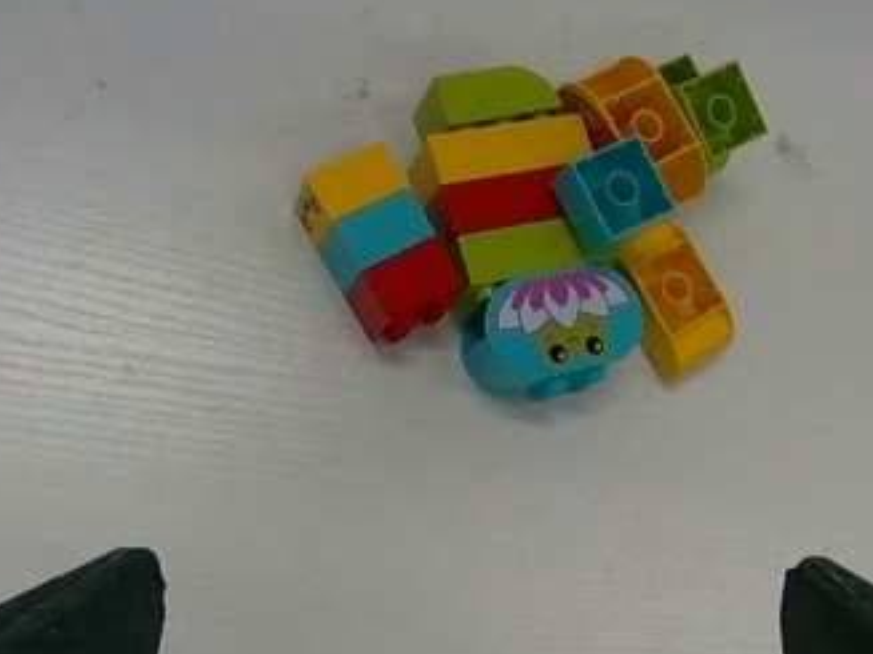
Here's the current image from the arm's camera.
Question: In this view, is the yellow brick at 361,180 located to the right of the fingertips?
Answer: no

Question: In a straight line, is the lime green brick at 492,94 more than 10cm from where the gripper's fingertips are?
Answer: yes

